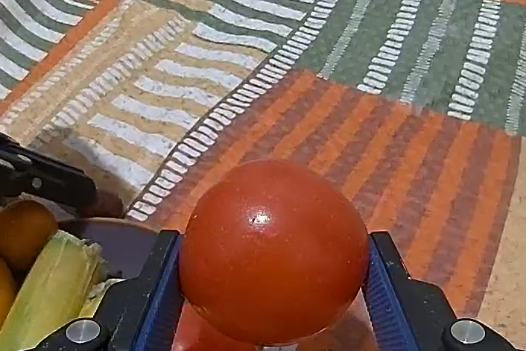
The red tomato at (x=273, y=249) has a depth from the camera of 10 centimetres.
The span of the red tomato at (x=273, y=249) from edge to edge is 4 centimetres.
